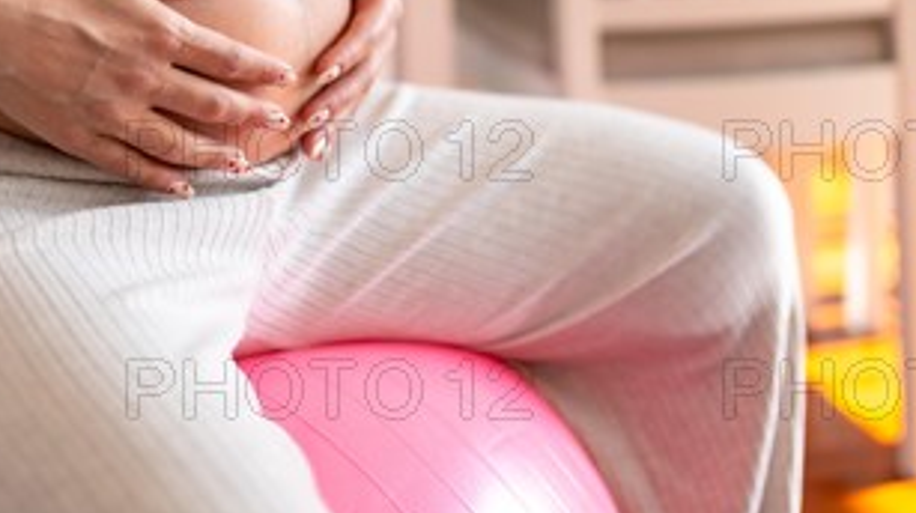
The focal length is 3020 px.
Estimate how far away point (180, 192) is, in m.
1.981
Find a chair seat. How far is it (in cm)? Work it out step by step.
Location: (654, 52)
Opposite edges: (458, 4), (890, 58)
Size in the image = √((890 - 458)² + (58 - 4)²) = 435 px
Real size ≈ 44.9 cm
Depth = focal length × real size / size in the image = 3020 × 44.9 / 435 = 311.7 cm
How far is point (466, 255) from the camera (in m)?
2.099
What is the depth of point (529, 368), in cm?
220.6
